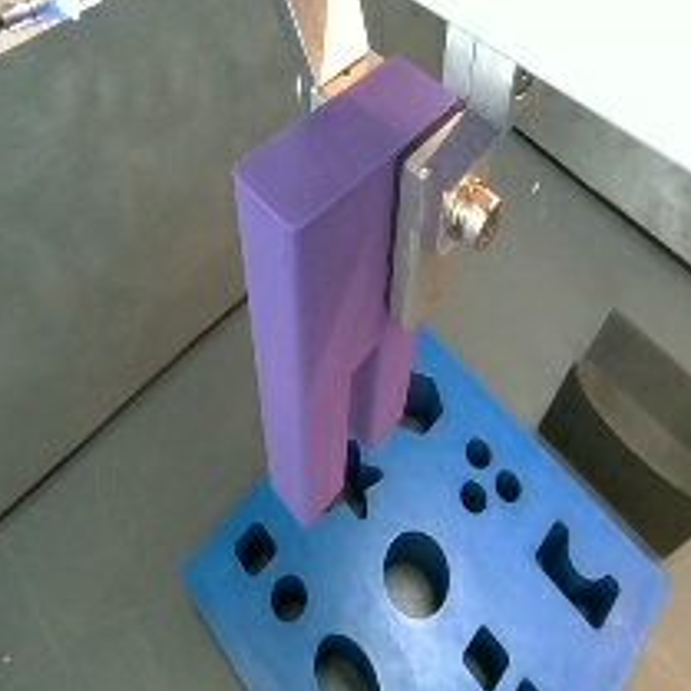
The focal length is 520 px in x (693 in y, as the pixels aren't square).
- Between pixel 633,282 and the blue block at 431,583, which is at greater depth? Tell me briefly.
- It's pixel 633,282.
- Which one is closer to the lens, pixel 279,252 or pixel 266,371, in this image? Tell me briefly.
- It's pixel 279,252.
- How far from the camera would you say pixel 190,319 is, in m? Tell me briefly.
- That's 0.451 m.
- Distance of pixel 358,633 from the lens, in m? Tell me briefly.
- Somewhere near 0.311 m.
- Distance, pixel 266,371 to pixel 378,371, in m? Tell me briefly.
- About 0.041 m.
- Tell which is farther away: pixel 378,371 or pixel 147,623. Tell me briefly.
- Farther: pixel 147,623
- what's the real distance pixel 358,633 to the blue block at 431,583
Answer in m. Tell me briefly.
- Approximately 0.076 m.
